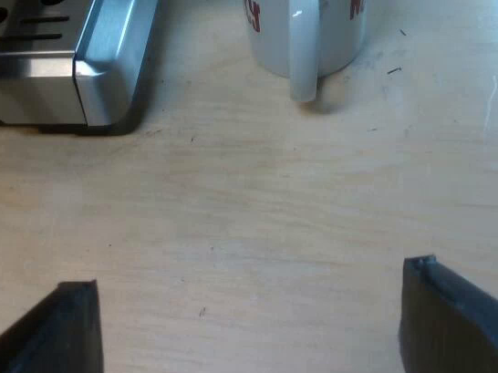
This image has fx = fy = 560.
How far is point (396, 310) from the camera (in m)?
0.282
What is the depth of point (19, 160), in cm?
37.0
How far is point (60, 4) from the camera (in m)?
0.366
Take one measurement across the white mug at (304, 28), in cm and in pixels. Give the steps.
Actual size ≈ 7.6 cm
Edge pixels: (248, 28), (365, 28)
Size in pixels = 365 - 248 = 117 px
